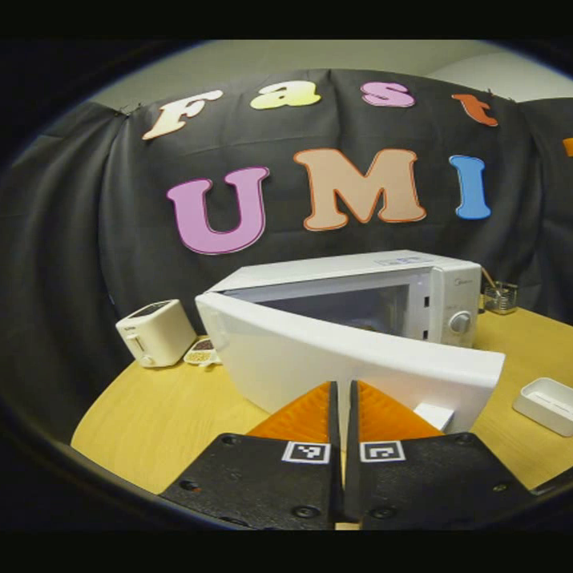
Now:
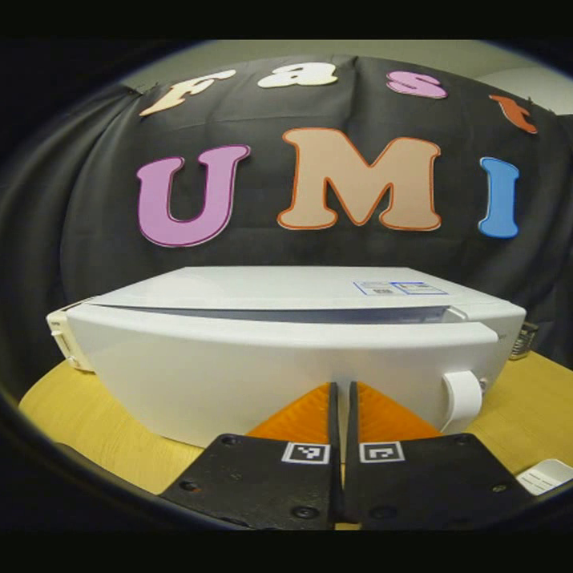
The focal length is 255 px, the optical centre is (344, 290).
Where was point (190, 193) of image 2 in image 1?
[224, 209]
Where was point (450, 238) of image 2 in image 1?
[436, 224]
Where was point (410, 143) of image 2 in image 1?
[392, 153]
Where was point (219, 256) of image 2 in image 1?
[262, 257]
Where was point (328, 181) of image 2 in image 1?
[336, 191]
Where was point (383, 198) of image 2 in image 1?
[379, 200]
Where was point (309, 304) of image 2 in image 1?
[357, 272]
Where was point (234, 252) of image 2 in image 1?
[273, 252]
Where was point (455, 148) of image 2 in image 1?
[428, 150]
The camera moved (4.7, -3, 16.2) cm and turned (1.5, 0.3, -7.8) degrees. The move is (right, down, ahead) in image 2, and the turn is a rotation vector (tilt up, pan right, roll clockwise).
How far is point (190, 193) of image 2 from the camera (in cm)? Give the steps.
Same point in image 1: (224, 209)
Lens distortion: too large to triangulate
Depth by eye ≈ 45.0 cm
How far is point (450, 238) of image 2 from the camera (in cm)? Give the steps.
Same point in image 1: (436, 224)
Lens distortion: too large to triangulate
Depth by eye ≈ 56.6 cm
